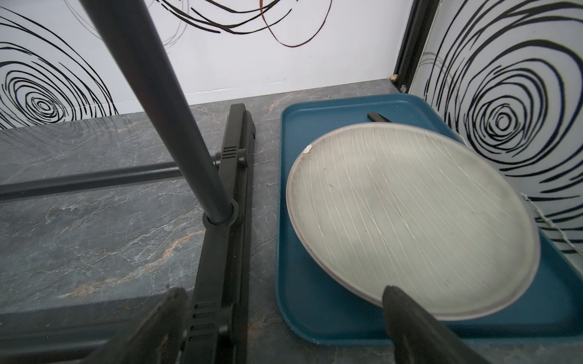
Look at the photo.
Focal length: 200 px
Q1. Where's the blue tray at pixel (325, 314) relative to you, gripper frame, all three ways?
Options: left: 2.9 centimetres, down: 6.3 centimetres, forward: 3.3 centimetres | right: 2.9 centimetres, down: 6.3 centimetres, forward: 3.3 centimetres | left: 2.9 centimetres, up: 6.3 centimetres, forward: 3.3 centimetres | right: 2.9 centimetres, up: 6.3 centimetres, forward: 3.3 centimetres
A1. right: 2.9 centimetres, down: 6.3 centimetres, forward: 3.3 centimetres

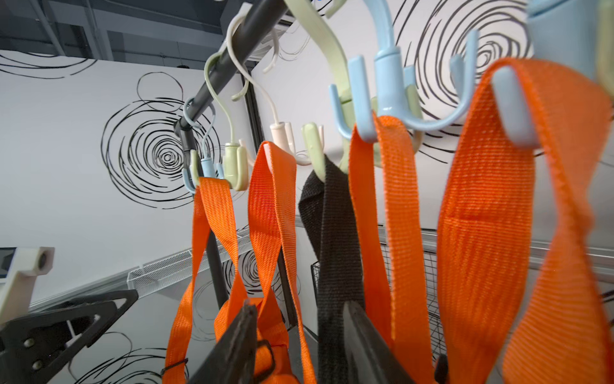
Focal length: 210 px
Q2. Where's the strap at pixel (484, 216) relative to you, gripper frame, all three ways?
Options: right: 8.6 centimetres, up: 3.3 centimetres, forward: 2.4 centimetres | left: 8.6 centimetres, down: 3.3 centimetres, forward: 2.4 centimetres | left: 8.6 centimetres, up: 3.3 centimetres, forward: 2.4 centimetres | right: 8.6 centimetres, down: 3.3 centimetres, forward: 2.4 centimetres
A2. right: 8.6 centimetres, up: 3.3 centimetres, forward: 2.4 centimetres

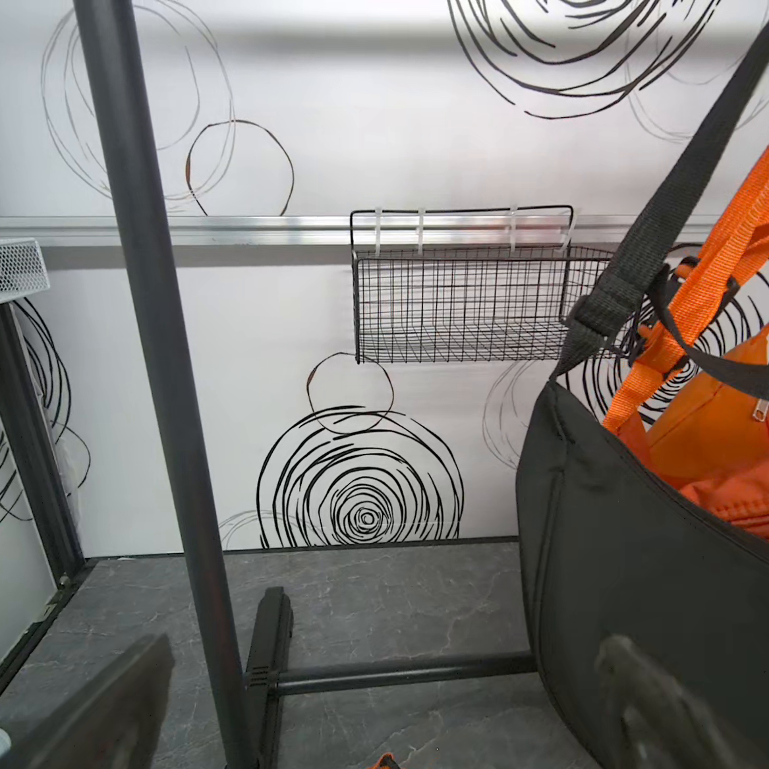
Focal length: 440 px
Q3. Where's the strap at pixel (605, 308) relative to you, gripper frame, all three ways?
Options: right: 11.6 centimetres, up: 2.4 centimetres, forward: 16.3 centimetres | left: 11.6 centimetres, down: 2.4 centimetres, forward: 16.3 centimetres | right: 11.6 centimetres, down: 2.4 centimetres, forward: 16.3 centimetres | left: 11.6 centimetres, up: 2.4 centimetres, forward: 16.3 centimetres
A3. right: 11.6 centimetres, up: 2.4 centimetres, forward: 16.3 centimetres

